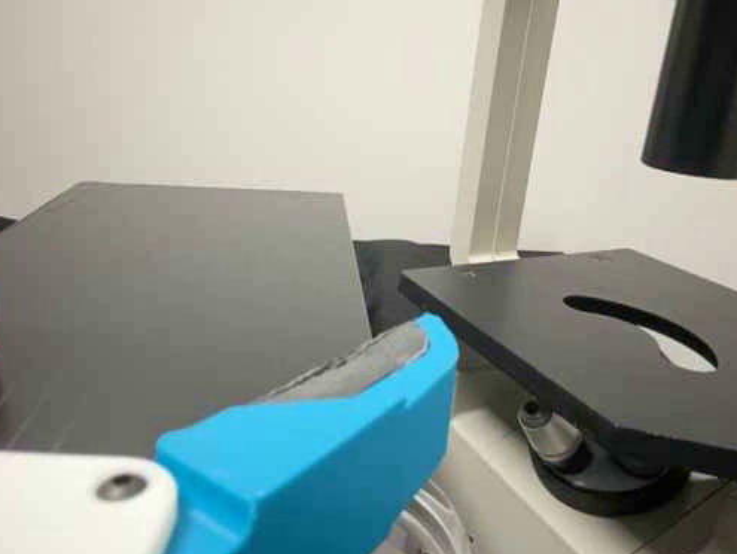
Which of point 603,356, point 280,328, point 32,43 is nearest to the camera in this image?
point 603,356

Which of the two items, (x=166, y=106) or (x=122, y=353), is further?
(x=166, y=106)

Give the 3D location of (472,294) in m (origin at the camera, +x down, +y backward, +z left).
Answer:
(0.008, -0.318, -0.051)

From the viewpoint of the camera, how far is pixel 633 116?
3.020 feet

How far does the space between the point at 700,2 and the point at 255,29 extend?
2.339 ft

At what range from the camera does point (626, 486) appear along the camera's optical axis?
0.952ft

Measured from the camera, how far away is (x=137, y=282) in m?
0.364

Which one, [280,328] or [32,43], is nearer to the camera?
[280,328]

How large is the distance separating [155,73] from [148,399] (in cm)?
72.5

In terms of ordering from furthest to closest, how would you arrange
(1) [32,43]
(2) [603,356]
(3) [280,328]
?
(1) [32,43] > (3) [280,328] > (2) [603,356]

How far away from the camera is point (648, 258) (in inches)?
15.58

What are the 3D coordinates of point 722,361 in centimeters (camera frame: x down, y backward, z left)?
(3.4, -27.4, -14.5)

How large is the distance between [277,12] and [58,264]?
0.589m

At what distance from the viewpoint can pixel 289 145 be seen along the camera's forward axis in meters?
0.920

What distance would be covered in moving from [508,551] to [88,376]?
21.3 cm

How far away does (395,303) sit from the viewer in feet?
2.316

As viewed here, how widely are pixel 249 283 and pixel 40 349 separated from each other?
0.391 feet

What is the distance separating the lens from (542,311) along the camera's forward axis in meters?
0.306

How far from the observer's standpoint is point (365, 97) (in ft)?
2.956

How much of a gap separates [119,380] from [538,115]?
27.0cm

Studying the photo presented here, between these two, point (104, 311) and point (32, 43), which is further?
point (32, 43)

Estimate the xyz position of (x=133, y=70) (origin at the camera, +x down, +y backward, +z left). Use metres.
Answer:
(-0.282, -0.872, 0.321)

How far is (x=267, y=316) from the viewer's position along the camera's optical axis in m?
0.340
